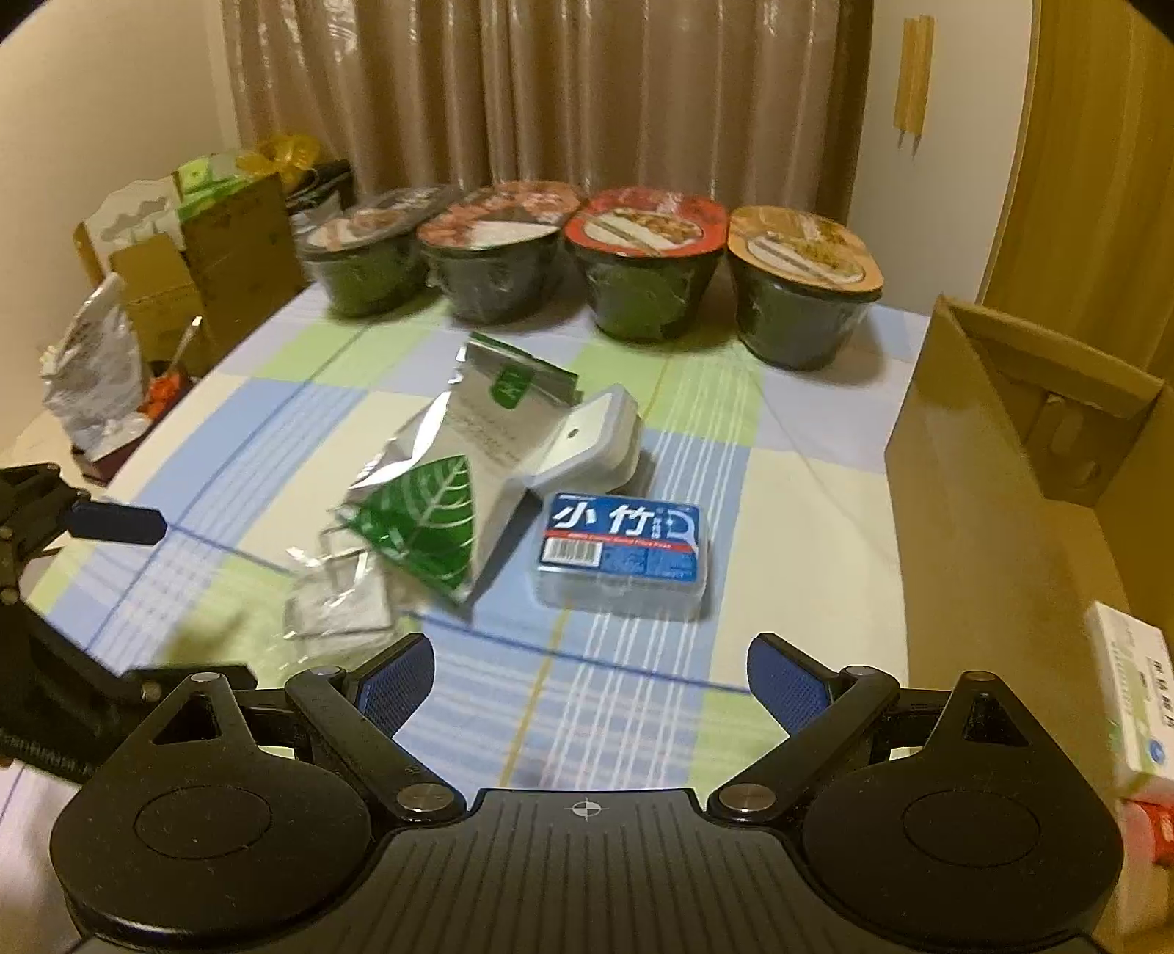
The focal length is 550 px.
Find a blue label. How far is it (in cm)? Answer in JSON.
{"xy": [605, 534], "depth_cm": 26.6}
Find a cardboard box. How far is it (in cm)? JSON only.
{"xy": [1017, 538], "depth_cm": 15.3}
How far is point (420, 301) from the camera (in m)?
0.514
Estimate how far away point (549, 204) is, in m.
0.460
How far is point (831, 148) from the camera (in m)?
1.013
